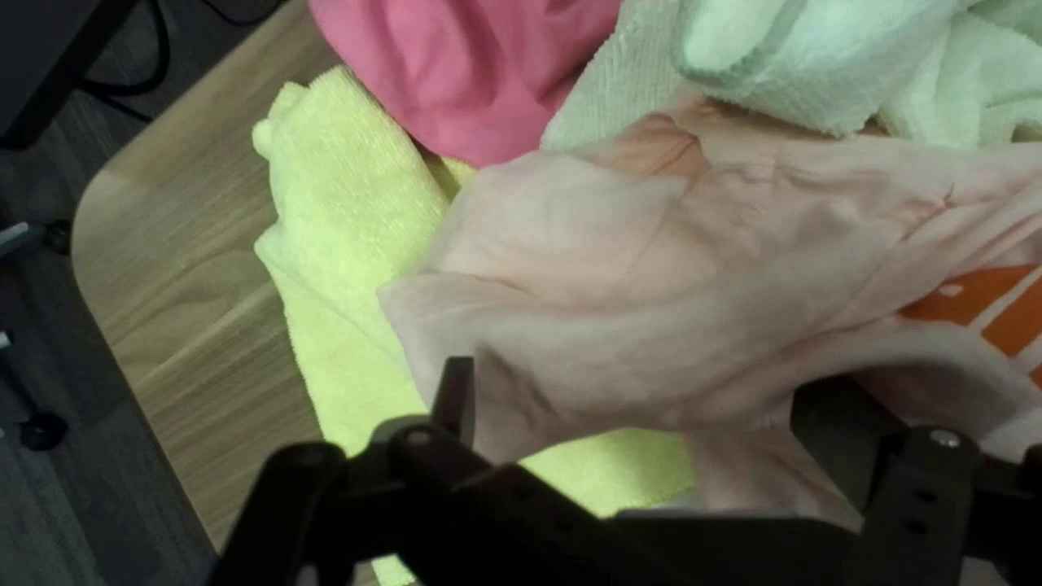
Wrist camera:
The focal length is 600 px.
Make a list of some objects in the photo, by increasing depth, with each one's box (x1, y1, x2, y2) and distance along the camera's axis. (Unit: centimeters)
- light pink cloth: [380, 93, 1042, 526]; 15.8 cm
- pale green towel: [541, 0, 1042, 150]; 17.0 cm
- yellow towel: [253, 68, 691, 515]; 22.7 cm
- bright pink cloth: [309, 0, 620, 167]; 24.8 cm
- black caster wheel: [42, 220, 72, 256]; 118.5 cm
- black caster wheel: [20, 413, 68, 452]; 120.3 cm

